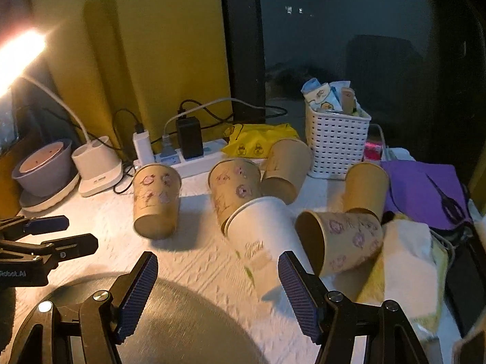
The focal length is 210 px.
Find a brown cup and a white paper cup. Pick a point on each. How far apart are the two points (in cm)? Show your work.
Brown cup: pixel (157, 183), depth ≈ 25.9 cm
White paper cup: pixel (259, 229), depth ≈ 18.3 cm
Offset across the image ≈ 12.3 cm
Depth offset = 25.9 - 18.3 = 7.6 cm
Straight-line distance = sqrt(offset across the image^2 + depth offset^2) = sqrt(12.3^2 + 7.6^2) = 14.5 cm
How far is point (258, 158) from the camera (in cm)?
35.2
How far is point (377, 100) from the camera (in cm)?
41.2
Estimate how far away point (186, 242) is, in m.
0.259
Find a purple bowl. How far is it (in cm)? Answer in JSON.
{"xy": [49, 178], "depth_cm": 31.9}
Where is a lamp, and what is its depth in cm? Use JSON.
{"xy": [98, 164], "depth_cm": 37.6}
